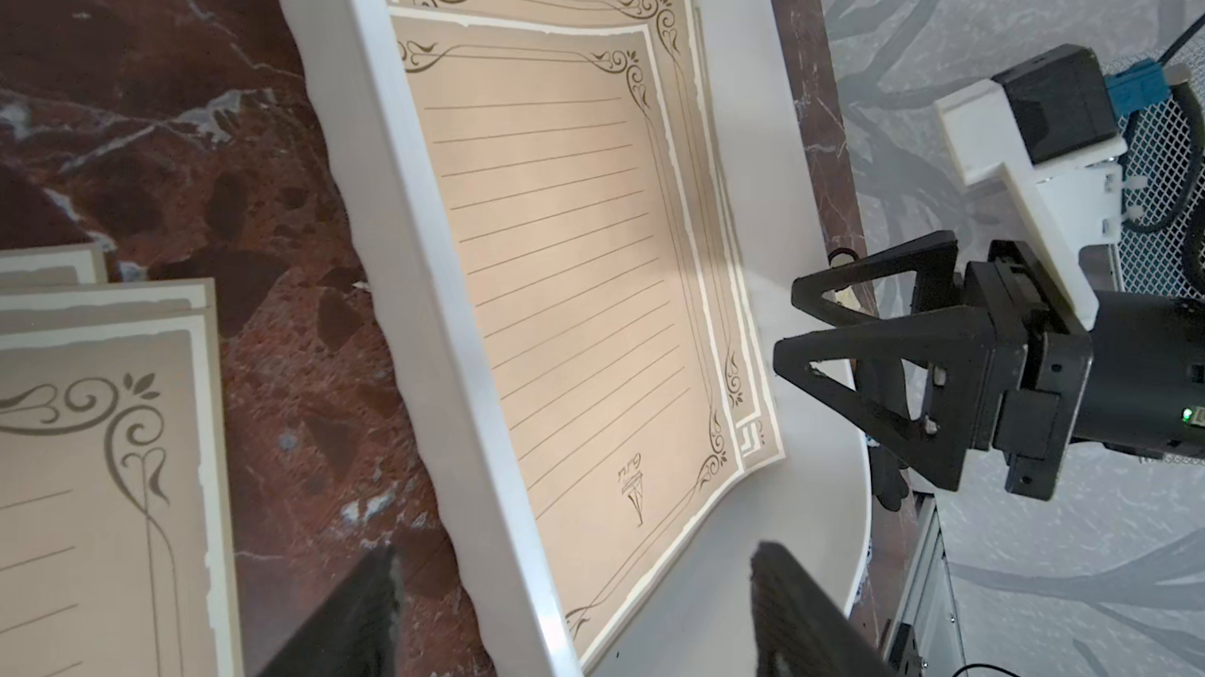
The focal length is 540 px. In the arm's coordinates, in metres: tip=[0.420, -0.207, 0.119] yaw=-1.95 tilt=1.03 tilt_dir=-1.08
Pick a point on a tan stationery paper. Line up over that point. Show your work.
Tan stationery paper: at (24, 575)
Going straight down, the gripper lands at: (331, 506)
Offset right in the image: about -0.066 m
Offset up in the image: about -0.006 m
Image right, in the arm's axes = (cos(yaw), sin(yaw)) = (cos(-1.95), sin(-1.95)) = (-0.370, -0.929)
Image up, in the arm's axes = (-sin(yaw), cos(yaw)) = (0.929, -0.370)
Move = offset right * image right + offset up * image up = -0.066 * (-0.370, -0.929) + (-0.006) * (0.929, -0.370) = (0.019, 0.064) m
Goal = tip + move = (0.420, -0.207) + (0.019, 0.064) = (0.439, -0.143) m
Distance to move = sqrt(0.019^2 + 0.064^2) = 0.067 m
Lined up to begin with (within 0.02 m)? 0.067 >= 0.02, so no
